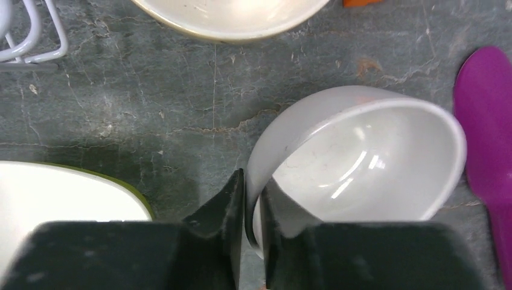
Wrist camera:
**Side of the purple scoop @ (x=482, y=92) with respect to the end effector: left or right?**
That's right.

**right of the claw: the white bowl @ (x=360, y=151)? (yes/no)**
Yes

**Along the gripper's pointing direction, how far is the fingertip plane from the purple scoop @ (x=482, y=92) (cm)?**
6.6 cm ahead.

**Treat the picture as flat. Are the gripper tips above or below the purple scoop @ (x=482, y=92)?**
The gripper tips appear below the purple scoop @ (x=482, y=92) in the picture.

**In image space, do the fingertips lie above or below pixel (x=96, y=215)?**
The fingertips appear above pixel (x=96, y=215) in the frame.

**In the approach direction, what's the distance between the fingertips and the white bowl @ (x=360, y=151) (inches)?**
About 0.6 in.

